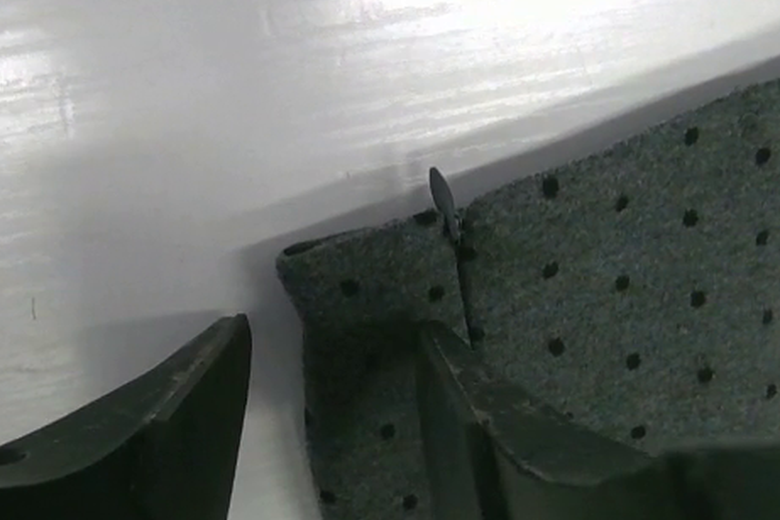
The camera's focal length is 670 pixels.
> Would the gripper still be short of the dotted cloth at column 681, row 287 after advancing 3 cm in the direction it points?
nope
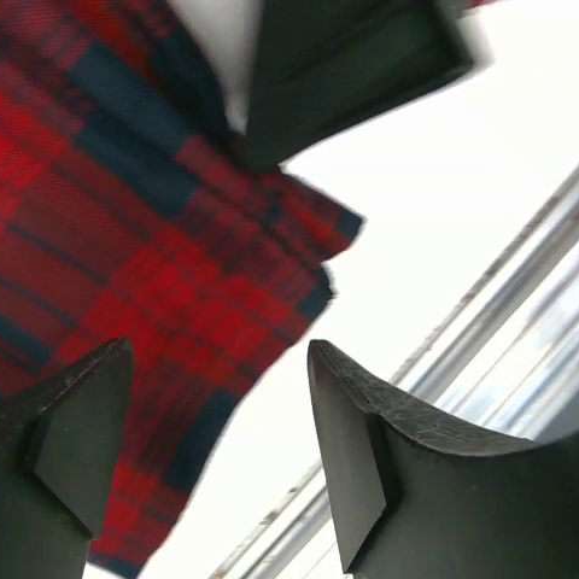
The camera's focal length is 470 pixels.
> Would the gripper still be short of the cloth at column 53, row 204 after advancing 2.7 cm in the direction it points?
yep
